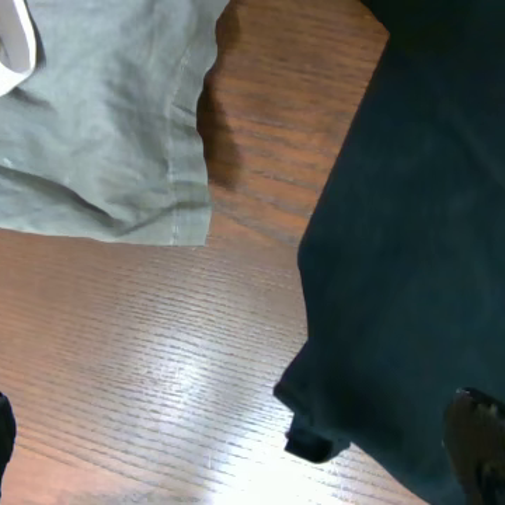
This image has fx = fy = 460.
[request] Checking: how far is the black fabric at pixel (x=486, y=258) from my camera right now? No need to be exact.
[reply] 27 cm
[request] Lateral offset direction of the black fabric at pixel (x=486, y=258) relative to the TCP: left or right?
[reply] Right
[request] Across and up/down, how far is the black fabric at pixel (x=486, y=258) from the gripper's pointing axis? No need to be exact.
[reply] Right by 15 cm; down by 5 cm
